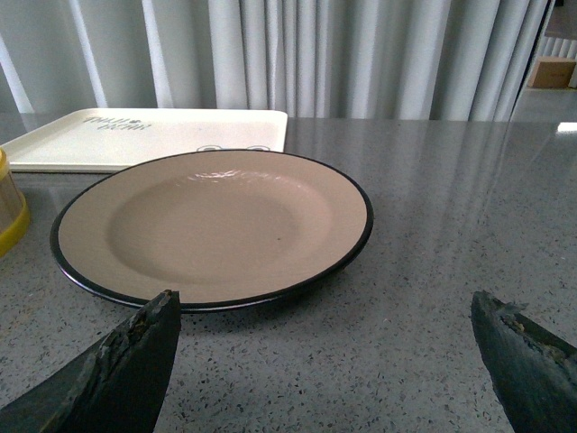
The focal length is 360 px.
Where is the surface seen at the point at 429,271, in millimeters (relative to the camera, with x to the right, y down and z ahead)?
(110, 40, 279)

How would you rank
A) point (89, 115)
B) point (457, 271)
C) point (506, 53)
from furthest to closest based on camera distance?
point (89, 115)
point (506, 53)
point (457, 271)

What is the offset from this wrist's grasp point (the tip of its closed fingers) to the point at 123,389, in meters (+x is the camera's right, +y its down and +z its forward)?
(-0.041, 0.012, -0.028)

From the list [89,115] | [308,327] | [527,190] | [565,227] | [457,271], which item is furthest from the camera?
[89,115]

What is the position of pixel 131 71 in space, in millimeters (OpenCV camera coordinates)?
(-300, -284, 678)

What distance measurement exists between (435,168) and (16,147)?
575 mm

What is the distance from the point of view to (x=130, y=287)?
0.647 feet

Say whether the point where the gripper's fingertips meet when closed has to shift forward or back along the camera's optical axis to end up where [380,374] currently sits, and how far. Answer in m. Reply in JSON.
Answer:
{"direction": "forward", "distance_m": 0.099}

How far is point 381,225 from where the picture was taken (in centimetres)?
34.1

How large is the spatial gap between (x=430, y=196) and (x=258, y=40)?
414 millimetres

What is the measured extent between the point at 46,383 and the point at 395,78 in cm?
71.5

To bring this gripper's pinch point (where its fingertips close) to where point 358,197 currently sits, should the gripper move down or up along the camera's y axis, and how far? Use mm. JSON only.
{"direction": "up", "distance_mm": 41}

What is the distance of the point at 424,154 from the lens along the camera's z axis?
50.8cm

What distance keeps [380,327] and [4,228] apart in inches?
12.25

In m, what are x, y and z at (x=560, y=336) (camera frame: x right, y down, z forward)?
(0.171, 0.073, 0.224)

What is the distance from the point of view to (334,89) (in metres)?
0.666

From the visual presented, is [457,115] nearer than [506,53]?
No

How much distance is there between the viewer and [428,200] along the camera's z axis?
1.265ft

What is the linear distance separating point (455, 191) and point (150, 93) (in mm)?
591

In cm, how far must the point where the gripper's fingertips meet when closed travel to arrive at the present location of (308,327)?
13.6

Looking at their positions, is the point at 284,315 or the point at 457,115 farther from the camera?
the point at 457,115

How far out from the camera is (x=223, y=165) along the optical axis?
35.3 cm

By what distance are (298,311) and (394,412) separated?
84 millimetres

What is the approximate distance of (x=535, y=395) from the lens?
76 millimetres

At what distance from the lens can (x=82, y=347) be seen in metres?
0.214

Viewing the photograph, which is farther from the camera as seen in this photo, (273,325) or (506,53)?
(506,53)

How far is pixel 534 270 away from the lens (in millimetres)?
283
